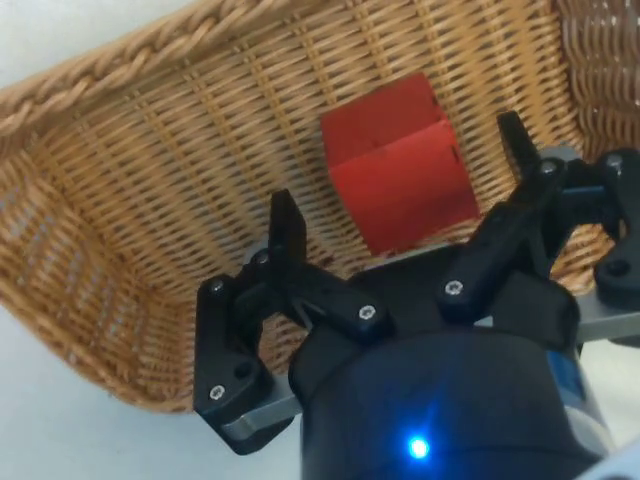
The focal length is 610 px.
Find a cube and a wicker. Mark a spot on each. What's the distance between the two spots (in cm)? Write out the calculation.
Cube: at (398, 161), depth ≈ 22.7 cm
Wicker: at (151, 179), depth ≈ 29.1 cm
Gap in the image plane ≈ 11.0 cm
Depth gap = 29.1 - 22.7 = 6.4 cm
Straight-line distance = √(gap in the image plane² + depth gap²) = √(11.0² + 6.4²) = 12.7 cm
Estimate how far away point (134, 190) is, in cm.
29.4
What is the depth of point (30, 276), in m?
0.277
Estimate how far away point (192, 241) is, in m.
0.315
